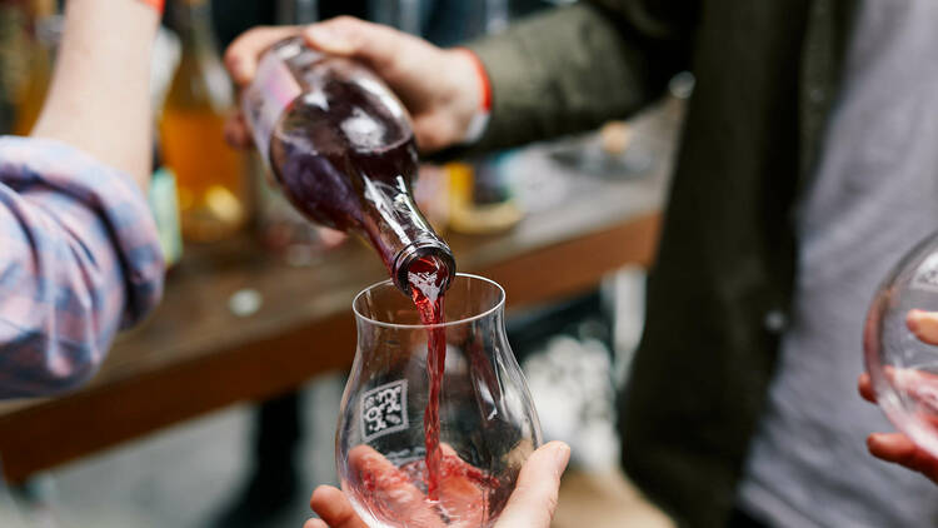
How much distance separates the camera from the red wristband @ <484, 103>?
I'd say 31.6 in.
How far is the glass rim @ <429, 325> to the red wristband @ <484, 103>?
Just about 12.1 in.
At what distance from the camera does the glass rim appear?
About 20.6 in.
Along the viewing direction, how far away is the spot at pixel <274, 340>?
I'd say 38.6 in.
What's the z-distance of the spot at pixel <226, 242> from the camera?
I'd estimate 44.3 in.
